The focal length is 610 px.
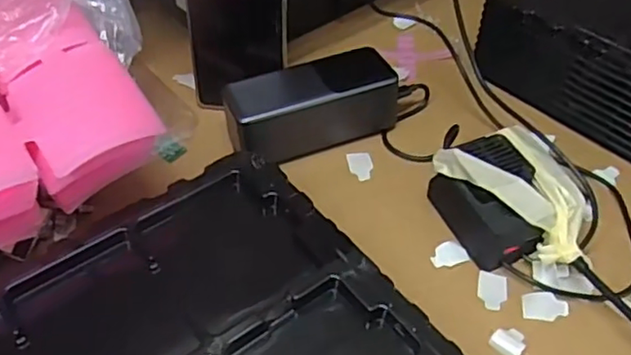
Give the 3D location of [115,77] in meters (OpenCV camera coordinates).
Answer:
(-0.134, -0.067, 0.407)

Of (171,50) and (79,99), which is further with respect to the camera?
(171,50)

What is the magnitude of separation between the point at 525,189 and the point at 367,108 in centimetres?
14.6

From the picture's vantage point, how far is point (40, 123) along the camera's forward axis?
382 mm

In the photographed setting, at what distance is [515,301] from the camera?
0.40 meters

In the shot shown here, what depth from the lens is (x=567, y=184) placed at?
40.0cm

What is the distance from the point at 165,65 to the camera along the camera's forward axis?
54.1 cm

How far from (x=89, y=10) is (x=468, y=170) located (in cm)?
27.9

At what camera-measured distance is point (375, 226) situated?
437mm

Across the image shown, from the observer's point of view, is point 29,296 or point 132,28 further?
point 132,28

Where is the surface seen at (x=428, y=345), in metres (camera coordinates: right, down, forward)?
(0.061, 0.092, 0.336)

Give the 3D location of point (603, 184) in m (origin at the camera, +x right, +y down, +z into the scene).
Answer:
(0.210, 0.005, 0.454)

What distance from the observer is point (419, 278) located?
406 millimetres

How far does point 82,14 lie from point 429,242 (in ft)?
0.94

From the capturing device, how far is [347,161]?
1.568ft

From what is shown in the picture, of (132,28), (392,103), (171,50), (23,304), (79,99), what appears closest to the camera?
(23,304)

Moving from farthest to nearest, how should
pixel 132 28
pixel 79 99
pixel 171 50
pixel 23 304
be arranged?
pixel 171 50 → pixel 132 28 → pixel 79 99 → pixel 23 304

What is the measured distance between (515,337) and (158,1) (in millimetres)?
429

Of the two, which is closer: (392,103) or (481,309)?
(481,309)

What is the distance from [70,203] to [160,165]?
0.10 meters

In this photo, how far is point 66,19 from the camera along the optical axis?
1.366ft

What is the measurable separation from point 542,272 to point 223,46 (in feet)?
1.07

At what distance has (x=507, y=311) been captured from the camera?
392mm
